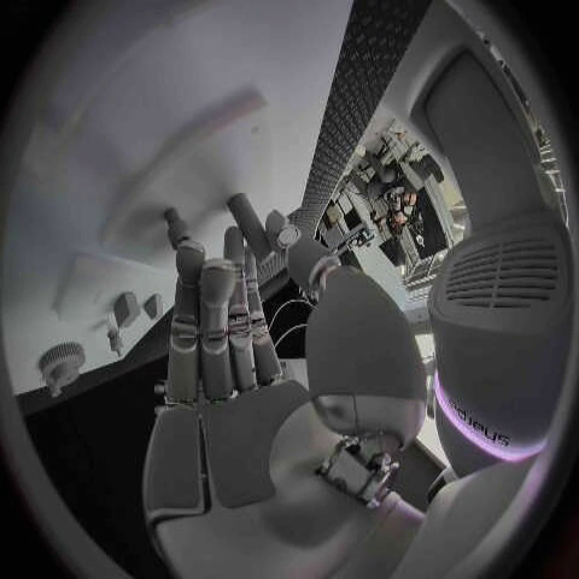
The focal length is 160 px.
### Who is nearer to the camera, the surface at (427,273) or the surface at (373,197)?
Of the surface at (427,273) and the surface at (373,197), nearest the camera position is the surface at (373,197).

### The surface at (280,165) is how far from the camera? Roughly is fine.
The estimated depth of the surface at (280,165) from the camera is 12 centimeters.

### how much behind the surface at (279,171) is the surface at (378,275)
Roughly is fine.
The extra depth of the surface at (378,275) over the surface at (279,171) is 311 centimeters.

### In terms of distance to the camera, which is greater: the surface at (354,232) or the surface at (381,142)?
Of the surface at (354,232) and the surface at (381,142), the camera is farther from the surface at (381,142).

### Any idea how far the surface at (427,273) is from the surface at (280,165)? Roughly is fine.
In the real scene, the surface at (427,273) and the surface at (280,165) are separated by 391 centimeters, point to point.

